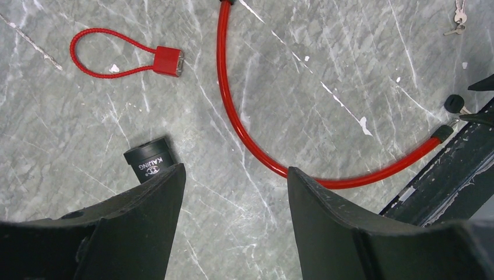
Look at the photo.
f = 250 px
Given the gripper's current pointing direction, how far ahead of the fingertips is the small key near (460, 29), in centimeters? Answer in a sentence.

Along the tool axis, the small key near (460, 29) sits beyond the tool tip by 27.9 centimeters.

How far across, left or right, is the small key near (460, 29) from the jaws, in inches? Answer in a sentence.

I need to move sideways to line up with the small key near (460, 29), and the move is 12.4 inches to the right.

